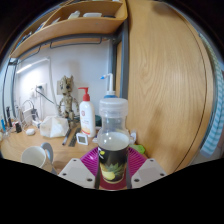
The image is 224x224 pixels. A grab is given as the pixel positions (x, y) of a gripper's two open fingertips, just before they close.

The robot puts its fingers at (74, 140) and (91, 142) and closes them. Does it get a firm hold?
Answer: Yes

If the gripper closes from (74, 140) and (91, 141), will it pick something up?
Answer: Yes

